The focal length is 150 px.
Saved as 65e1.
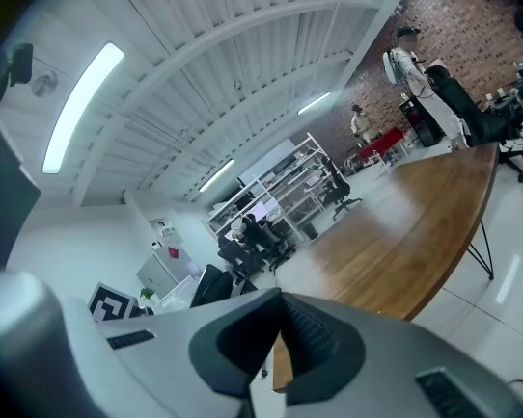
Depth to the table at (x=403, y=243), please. 0.24 m
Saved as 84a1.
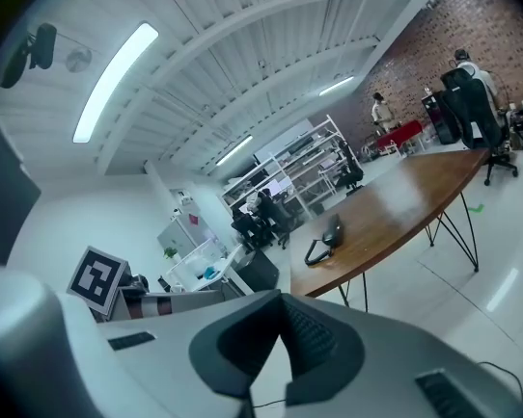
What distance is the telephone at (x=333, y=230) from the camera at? 0.47 m
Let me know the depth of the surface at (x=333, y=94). 3.44 m
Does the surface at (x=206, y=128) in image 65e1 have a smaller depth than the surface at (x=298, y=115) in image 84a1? yes
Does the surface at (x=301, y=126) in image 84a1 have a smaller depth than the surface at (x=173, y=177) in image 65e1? no
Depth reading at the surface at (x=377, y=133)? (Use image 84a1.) 3.28 m
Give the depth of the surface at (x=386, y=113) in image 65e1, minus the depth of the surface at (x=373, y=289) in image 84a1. 1.51 m
